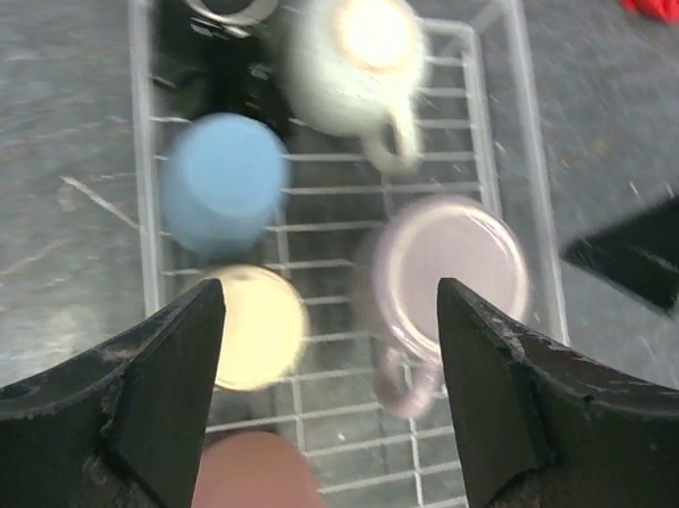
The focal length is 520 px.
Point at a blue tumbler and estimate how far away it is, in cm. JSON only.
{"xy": [226, 166], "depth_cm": 25.4}
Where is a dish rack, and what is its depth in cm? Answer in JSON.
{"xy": [388, 472], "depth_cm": 41.1}
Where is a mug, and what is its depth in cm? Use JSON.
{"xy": [356, 45], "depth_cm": 30.5}
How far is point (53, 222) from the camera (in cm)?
36.6
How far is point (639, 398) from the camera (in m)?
0.069
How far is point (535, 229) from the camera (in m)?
0.480
